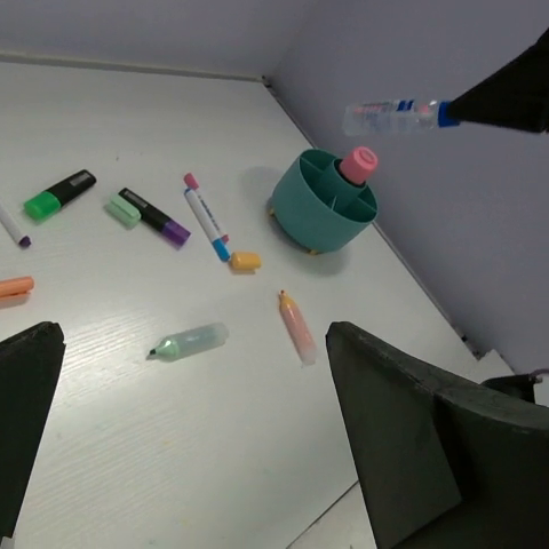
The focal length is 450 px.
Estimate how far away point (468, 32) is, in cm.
71.3
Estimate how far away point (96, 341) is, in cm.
44.8
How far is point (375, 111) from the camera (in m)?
0.405
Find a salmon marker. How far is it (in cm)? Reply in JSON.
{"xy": [297, 328], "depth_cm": 58.1}
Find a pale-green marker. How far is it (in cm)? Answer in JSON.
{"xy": [191, 341], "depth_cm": 49.2}
